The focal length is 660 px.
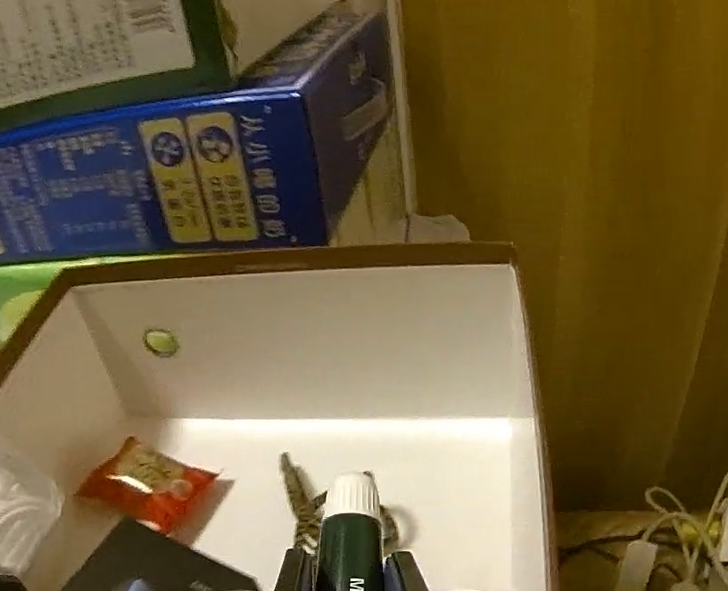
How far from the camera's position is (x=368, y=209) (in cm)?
45.3

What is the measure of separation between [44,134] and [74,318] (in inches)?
4.36

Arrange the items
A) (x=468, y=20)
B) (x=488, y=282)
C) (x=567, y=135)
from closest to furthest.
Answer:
1. (x=488, y=282)
2. (x=468, y=20)
3. (x=567, y=135)

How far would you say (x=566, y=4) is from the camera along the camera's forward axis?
480mm

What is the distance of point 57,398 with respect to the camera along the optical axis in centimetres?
32.8

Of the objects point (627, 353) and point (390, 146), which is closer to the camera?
point (390, 146)

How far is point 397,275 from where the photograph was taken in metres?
0.325

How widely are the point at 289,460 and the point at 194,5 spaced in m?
0.244

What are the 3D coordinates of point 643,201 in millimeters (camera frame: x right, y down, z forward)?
(254, -93, 572)

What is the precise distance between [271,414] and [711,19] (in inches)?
18.58

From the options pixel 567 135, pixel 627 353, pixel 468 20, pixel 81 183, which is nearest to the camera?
pixel 81 183

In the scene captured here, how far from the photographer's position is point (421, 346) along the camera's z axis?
347 mm

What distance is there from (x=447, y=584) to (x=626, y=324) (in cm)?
44.0

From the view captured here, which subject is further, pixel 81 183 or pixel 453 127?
pixel 453 127

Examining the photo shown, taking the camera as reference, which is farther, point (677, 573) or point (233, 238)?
point (677, 573)

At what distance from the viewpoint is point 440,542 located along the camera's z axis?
0.310m

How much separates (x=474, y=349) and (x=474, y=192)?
0.263m

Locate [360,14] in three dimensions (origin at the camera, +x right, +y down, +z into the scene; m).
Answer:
(-0.001, -0.215, 0.477)

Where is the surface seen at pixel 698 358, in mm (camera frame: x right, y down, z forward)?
(367, 58, 668)

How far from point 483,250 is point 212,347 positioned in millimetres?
156

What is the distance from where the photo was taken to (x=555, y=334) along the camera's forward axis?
25.85 inches

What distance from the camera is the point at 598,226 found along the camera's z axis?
23.19 inches

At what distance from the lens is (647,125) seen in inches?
20.96
